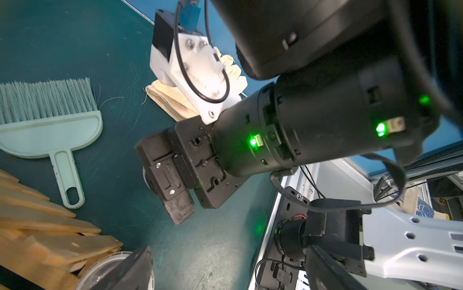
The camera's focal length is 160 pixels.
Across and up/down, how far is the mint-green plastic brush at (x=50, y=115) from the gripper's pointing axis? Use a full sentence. In the gripper frame, pointing the fingers straight at the mint-green plastic brush at (x=50, y=115) calls for a shift of 25.9 cm to the left and 3.3 cm up.
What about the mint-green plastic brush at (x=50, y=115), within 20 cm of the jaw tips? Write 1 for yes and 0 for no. 0
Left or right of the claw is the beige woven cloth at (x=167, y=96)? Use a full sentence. To bring the tool in line with the beige woven cloth at (x=167, y=96), nudge it left.
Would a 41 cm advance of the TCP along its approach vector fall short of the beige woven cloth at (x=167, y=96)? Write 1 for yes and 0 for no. 0
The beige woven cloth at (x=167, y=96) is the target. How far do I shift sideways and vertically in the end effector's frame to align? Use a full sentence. The alignment correction needed for the beige woven cloth at (x=167, y=96) in the gripper's own frame is 11.5 cm to the left and 4.5 cm up.
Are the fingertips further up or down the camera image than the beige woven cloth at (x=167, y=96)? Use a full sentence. In the camera image, the fingertips appear further down.
